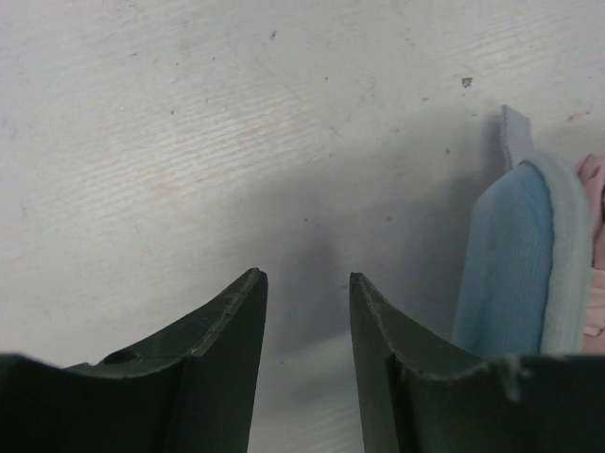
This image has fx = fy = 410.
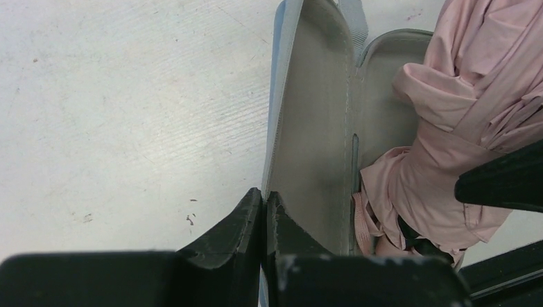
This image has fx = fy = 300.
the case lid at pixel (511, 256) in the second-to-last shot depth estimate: 11 cm
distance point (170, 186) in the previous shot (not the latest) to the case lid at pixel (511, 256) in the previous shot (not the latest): 13 cm
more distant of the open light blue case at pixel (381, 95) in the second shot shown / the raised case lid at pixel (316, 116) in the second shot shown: the open light blue case
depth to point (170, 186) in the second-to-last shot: 17 cm
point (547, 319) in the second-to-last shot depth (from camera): 11 cm
